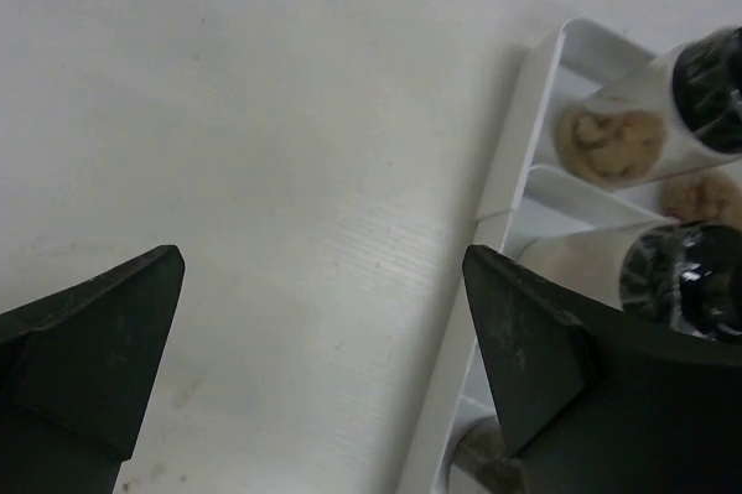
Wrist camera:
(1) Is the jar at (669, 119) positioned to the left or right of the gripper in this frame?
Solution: Right.
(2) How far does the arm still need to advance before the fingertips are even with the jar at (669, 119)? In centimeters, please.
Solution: Roughly 10.0 cm.
